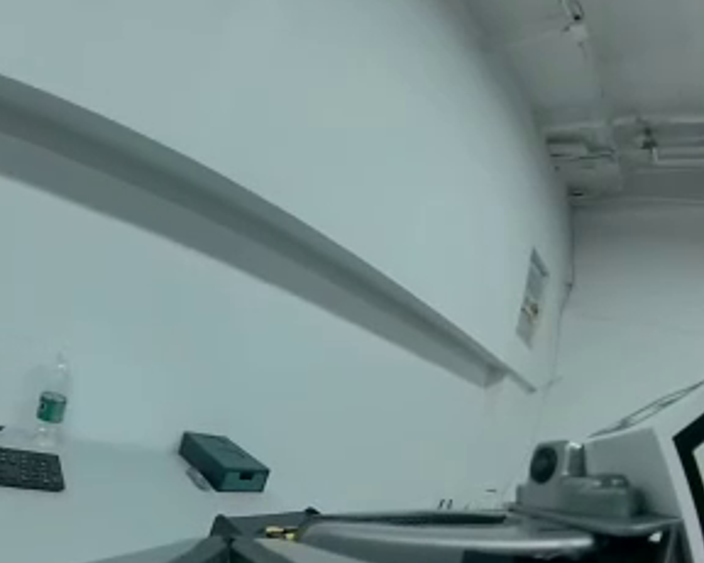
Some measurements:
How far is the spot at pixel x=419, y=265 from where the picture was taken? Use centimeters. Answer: 140.1 centimeters
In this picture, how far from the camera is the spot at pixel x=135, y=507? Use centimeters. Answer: 50.5 centimeters
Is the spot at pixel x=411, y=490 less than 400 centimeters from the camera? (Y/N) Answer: Y
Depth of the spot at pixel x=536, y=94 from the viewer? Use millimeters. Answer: 2270 millimeters
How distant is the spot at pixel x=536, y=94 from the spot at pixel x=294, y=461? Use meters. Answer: 2.478 meters
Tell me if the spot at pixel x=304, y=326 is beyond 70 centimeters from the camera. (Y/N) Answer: Y
